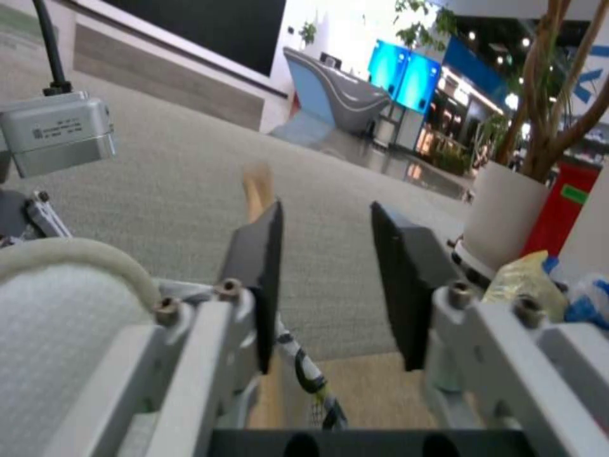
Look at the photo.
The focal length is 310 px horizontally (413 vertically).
Question: How far is the spot at column 123, row 214 from me, looking through this camera? Measure in m. Leave out the unit.
Answer: 0.89

Question: Taking depth into account, what's the distance between the spot at column 223, row 173 and the spot at column 180, row 141? Measure in m. Leave out the unit.
Answer: 0.31

Question: I'd like the distance from the camera to the spot at column 294, row 318. Measure in m. Leave out the unit.
Answer: 0.83

Question: Which one is more in the foreground, the spot at column 223, row 173 or the spot at column 233, row 202?
Answer: spot at column 233, row 202

Question: Report the depth value at the spot at column 502, row 233. Measure in m. Leave out the unit.
Answer: 1.54

